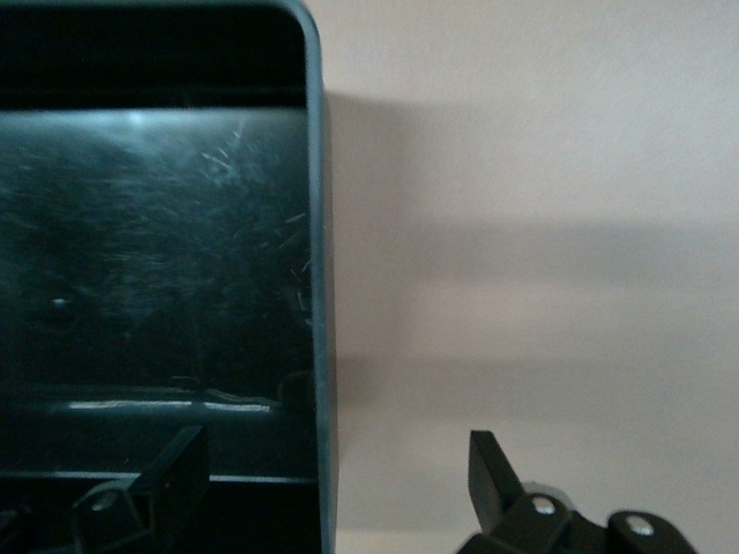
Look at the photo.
1. what depth is pixel x=441, y=362 at
No need to be exact. Reply in plain English.
24 cm.
2. Roughly how far is pixel x=121, y=167 from pixel x=181, y=328 in the actual scene? No need to be exact. Reply in plain English.
My estimate is 9 cm.
3. How far apart, point to point, are pixel x=441, y=362 and pixel x=656, y=111? No need to be exact. Reply in plain English.
The distance is about 16 cm.
4. Next: pixel x=358, y=142 or pixel x=142, y=22, which is closer to the camera? Reply in plain English.
It's pixel x=142, y=22.
5. How far is it from pixel x=142, y=22 over to pixel x=59, y=304? No need to be exact. Reply in plain English.
Estimated: 17 cm.
6. Pixel x=121, y=167 — depth? No need to be exact. Reply in plain English.
Depth: 22 cm.
